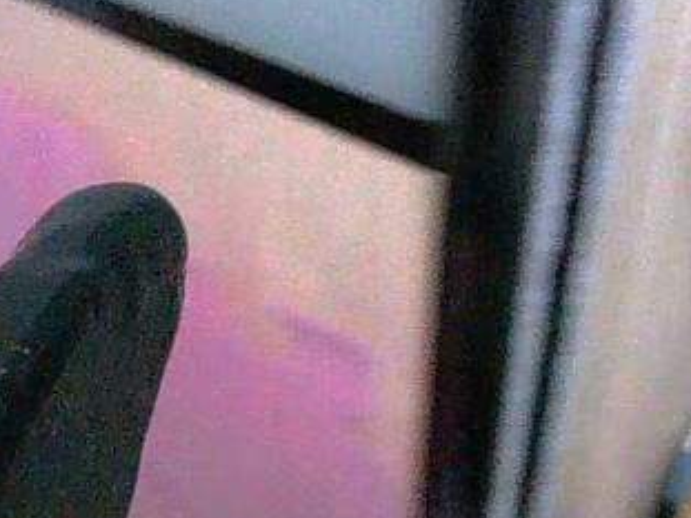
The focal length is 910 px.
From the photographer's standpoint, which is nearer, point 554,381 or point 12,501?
point 12,501

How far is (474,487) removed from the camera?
41.7 centimetres

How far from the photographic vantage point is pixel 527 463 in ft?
1.37

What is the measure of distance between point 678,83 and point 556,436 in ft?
0.63

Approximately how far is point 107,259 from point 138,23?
388mm

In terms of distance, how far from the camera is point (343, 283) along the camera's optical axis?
406 millimetres

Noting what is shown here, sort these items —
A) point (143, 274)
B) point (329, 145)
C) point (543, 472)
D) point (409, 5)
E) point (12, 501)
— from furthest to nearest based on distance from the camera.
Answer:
point (543, 472), point (329, 145), point (409, 5), point (143, 274), point (12, 501)

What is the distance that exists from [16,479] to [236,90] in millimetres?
355

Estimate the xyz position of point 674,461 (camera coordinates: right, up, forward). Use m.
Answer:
(0.262, -0.161, 0.711)

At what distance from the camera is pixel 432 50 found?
0.32m

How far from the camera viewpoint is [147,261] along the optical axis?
0.09 metres

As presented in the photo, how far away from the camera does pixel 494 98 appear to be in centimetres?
30.6

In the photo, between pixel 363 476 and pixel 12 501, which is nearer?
pixel 12 501

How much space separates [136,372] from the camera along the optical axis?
0.09 metres

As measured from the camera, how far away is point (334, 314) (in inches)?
16.62

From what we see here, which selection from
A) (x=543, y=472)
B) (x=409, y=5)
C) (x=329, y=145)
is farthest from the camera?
(x=543, y=472)

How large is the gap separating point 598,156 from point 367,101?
0.09m

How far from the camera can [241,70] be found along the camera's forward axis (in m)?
0.40

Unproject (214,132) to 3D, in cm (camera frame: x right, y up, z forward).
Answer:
(-6.1, 6.0, 42.7)

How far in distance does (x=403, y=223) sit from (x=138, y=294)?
27.7 centimetres

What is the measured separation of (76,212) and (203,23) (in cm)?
33.8

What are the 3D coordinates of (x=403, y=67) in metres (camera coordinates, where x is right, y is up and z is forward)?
(0.022, 0.071, 0.330)
